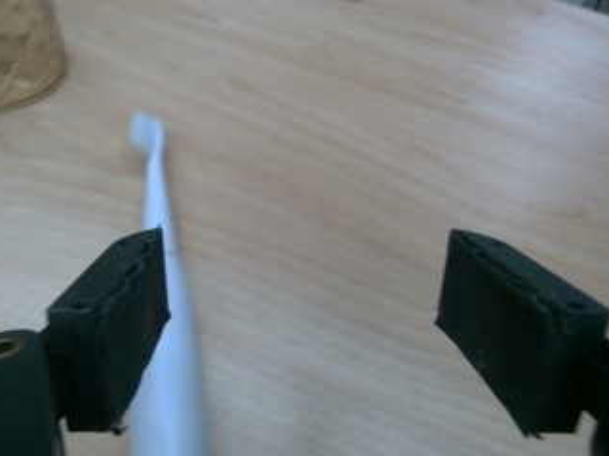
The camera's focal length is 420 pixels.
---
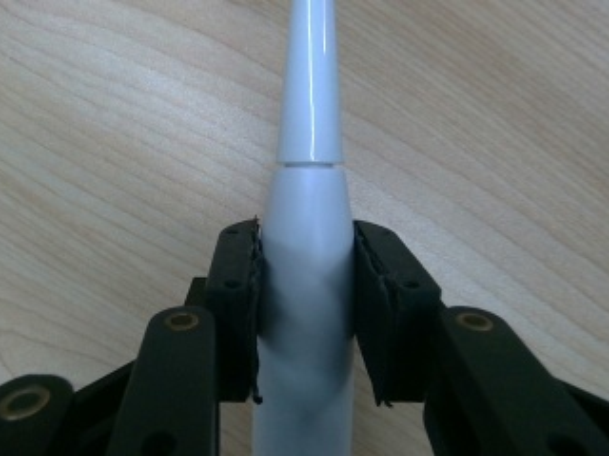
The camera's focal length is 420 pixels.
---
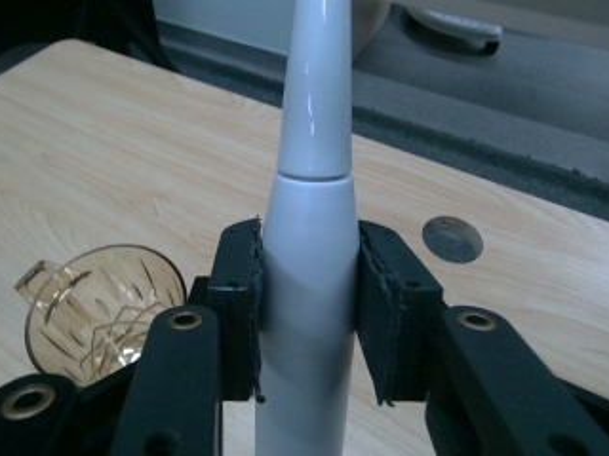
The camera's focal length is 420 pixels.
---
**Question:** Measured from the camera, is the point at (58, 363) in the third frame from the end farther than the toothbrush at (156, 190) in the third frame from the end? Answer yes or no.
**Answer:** no

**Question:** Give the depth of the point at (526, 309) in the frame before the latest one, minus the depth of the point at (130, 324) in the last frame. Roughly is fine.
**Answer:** -5 inches

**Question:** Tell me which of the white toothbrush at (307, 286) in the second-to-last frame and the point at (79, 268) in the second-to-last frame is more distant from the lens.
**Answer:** the point at (79, 268) in the second-to-last frame

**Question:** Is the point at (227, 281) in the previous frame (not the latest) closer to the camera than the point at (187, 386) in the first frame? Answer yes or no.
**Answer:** yes

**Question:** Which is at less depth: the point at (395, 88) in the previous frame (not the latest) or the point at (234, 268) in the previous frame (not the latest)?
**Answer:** the point at (234, 268) in the previous frame (not the latest)

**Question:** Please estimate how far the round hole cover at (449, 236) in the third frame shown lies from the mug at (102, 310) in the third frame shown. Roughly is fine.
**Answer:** around 11 inches

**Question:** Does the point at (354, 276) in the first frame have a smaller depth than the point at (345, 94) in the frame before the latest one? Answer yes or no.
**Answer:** no

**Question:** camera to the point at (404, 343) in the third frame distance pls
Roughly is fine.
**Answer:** around 3 inches

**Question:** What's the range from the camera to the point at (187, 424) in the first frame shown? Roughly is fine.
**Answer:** around 5 inches

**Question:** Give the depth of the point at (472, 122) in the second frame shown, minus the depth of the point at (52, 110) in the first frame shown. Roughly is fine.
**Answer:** -3 inches

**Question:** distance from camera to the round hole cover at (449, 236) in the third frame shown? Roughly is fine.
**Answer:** around 14 inches

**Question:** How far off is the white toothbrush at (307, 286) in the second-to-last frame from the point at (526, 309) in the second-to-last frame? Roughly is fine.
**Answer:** around 3 inches

